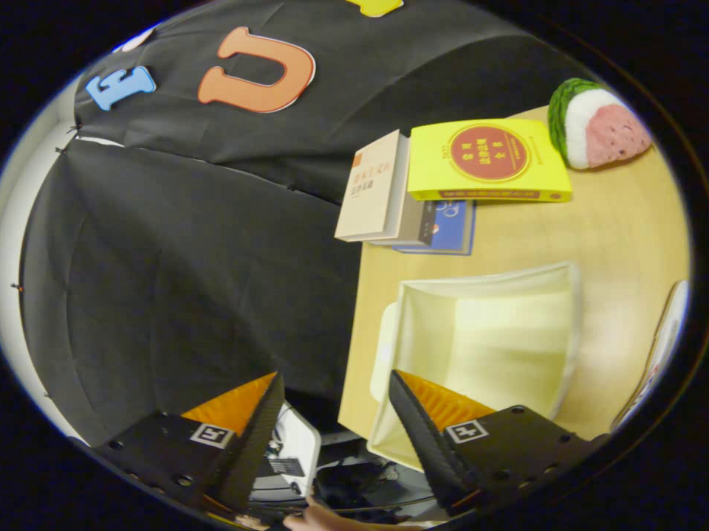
Question: Judge whether the translucent white storage box at <488, 346> lies more than 18 cm away from the camera. (yes/no)
Answer: yes

Question: What distance is the point at <223, 241> from the camera at? A rough figure will do.
Answer: about 73 cm

Question: Compute the depth of the blue book at <448, 228> in camera coordinates. A rough figure will do.
Answer: about 38 cm

Question: Tell me which of the yellow book at <488, 158> and the beige book at <374, 185> sits nearer to the lens.
Answer: the yellow book

